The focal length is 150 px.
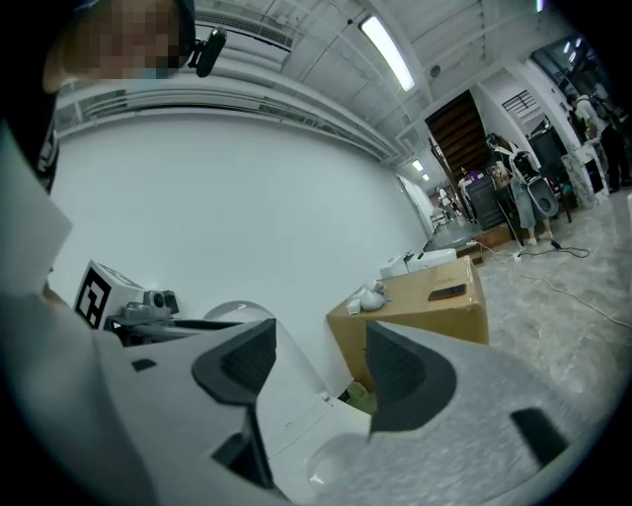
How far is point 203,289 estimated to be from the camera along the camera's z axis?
0.596 meters

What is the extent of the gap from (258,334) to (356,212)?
1665 millimetres

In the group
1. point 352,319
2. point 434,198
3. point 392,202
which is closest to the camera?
point 352,319

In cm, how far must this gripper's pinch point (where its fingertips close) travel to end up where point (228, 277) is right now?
73.8

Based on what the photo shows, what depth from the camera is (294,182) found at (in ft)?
3.957

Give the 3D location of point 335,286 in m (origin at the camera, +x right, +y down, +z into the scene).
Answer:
(0.124, 0.282, 1.070)

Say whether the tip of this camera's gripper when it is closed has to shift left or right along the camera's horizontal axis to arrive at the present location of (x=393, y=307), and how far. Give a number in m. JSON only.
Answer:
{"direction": "right", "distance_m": 0.363}

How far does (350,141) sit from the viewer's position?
2.072m

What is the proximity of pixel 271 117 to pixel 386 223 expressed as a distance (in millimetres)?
1939

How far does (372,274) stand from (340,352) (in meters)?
0.777

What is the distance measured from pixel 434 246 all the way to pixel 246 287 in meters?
3.710

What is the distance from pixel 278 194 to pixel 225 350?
113.6cm

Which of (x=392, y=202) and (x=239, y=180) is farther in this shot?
(x=392, y=202)

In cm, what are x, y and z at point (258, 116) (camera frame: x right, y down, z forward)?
(-59.0, -129.0, 112.2)

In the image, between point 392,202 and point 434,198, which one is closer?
point 392,202

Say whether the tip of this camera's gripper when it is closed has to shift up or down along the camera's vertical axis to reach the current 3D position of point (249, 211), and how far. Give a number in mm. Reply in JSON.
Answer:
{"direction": "up", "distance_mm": 277}

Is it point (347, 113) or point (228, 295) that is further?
point (347, 113)

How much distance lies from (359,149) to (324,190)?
205.7 centimetres

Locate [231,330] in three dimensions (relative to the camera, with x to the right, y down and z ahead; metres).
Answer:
(-0.046, 0.044, 0.067)

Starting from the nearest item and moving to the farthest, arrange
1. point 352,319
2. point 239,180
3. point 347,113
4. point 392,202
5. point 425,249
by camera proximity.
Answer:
1. point 352,319
2. point 239,180
3. point 347,113
4. point 392,202
5. point 425,249

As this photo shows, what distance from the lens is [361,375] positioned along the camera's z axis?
0.774m

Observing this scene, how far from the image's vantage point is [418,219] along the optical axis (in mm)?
3402

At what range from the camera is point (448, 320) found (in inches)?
15.56

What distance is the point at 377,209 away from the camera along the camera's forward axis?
2.000 metres

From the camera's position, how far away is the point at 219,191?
0.797 metres

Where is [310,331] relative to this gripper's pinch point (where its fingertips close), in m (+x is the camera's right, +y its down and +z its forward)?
(-0.040, 0.454, 0.724)

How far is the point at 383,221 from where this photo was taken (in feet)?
6.439
